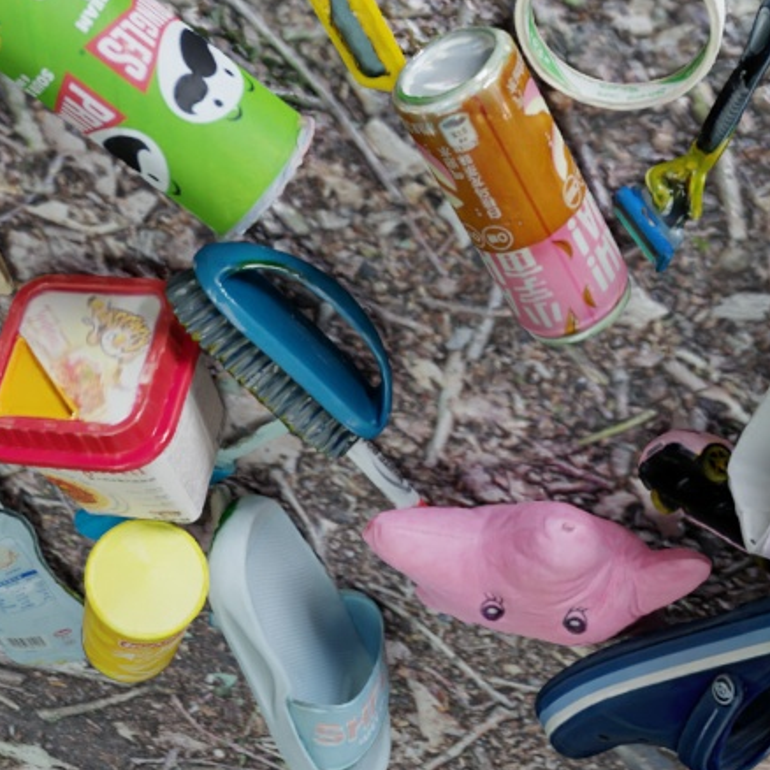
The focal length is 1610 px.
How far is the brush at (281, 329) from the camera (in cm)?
84.7
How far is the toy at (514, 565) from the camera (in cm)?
92.0
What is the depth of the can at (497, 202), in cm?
72.4
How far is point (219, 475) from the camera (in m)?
0.990
